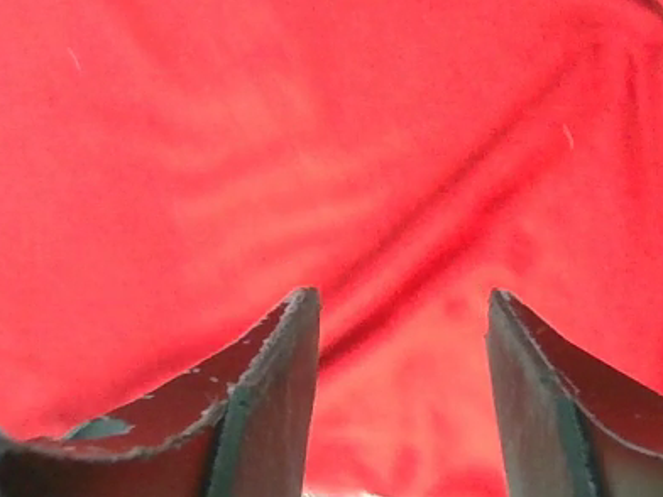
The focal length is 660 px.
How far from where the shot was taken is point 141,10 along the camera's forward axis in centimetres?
27.3

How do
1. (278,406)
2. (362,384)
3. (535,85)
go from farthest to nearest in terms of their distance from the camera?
1. (362,384)
2. (535,85)
3. (278,406)

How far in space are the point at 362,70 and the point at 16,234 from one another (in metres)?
0.189

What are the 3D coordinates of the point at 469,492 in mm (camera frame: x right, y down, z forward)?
(67, 118, 319)

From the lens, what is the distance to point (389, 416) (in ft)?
1.033

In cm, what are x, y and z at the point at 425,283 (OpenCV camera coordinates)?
(4.0, 1.5, 28.2)

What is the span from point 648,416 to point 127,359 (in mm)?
304

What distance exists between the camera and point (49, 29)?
287 mm

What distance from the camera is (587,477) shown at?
6.6 centimetres

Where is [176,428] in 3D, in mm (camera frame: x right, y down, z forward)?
(-17, 20, 77)

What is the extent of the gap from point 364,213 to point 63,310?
164 mm

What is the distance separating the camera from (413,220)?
27.3 cm

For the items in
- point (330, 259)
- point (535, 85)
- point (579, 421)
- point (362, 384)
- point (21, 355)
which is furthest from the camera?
point (21, 355)

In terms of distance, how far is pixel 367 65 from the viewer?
0.255m

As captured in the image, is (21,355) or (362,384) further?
(21,355)

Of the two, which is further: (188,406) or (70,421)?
(70,421)

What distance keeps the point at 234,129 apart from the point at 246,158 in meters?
0.013

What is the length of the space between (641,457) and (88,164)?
0.294m

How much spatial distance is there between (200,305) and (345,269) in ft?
0.245

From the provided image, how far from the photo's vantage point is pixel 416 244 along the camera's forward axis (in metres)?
0.276

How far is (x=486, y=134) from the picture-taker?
252mm

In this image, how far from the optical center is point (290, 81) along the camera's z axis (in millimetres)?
267

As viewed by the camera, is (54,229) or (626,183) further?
(54,229)
